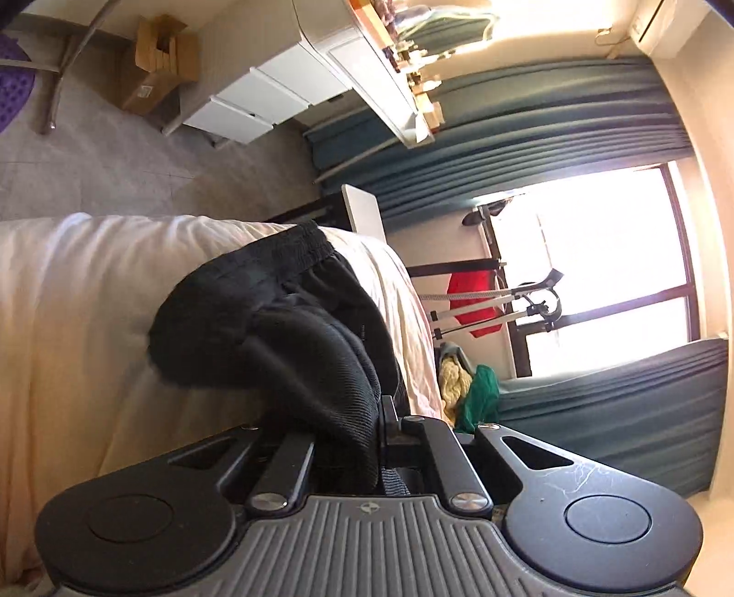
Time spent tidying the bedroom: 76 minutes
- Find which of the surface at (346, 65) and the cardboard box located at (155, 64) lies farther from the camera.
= surface at (346, 65)
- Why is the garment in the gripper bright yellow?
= It isn't yellow; it's black
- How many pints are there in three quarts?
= 6 pints
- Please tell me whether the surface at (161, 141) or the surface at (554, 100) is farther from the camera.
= surface at (554, 100)
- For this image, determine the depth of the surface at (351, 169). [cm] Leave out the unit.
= 197
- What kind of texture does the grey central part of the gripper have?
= Parallel ridges
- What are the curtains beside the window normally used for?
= Blocking light and giving privacy
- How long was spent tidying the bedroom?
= 76 minutes
